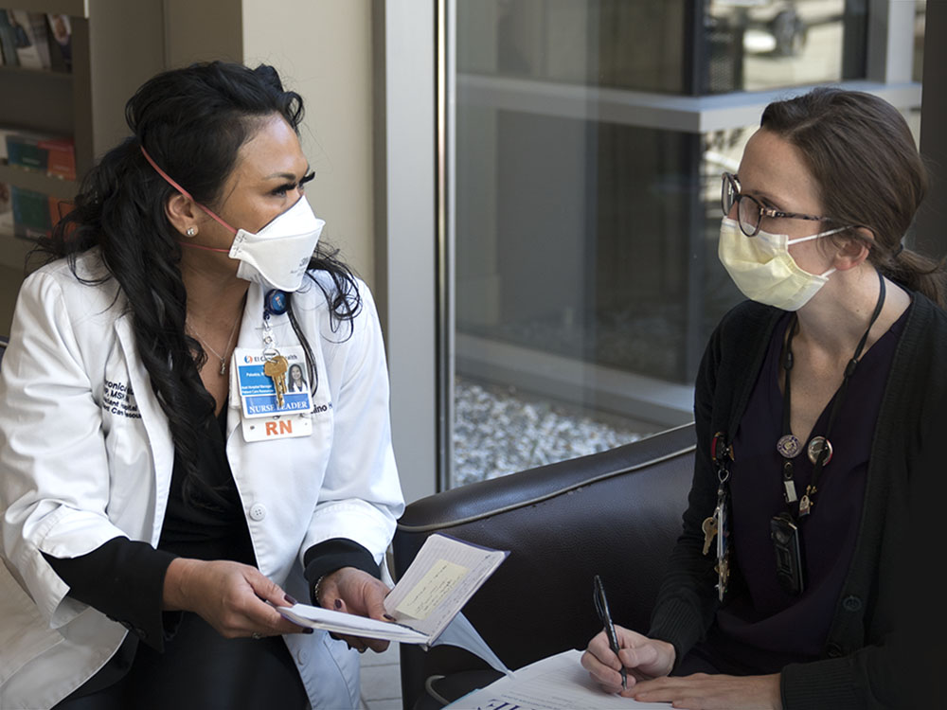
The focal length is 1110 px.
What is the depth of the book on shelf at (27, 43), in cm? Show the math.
Opposite edges: (23, 10), (39, 69)
Real size ≈ 18.9 cm
Size in the image = √((39 - 23)² + (69 - 10)²) = 61 px
Depth = focal length × real size / size in the image = 1110 × 18.9 / 61 = 343.9 cm
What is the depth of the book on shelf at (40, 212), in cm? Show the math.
Opposite edges: (10, 206), (72, 206)
Real size ≈ 20.0 cm
Size in the image = 72 - 10 = 62 px
Depth = focal length × real size / size in the image = 1110 × 20.0 / 62 = 358.1 cm
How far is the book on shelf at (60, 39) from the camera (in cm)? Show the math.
Opposite edges: (56, 14), (65, 71)
Real size ≈ 17.5 cm
Size in the image = √((65 - 56)² + (71 - 14)²) = 58 px
Depth = focal length × real size / size in the image = 1110 × 17.5 / 58 = 334.9 cm
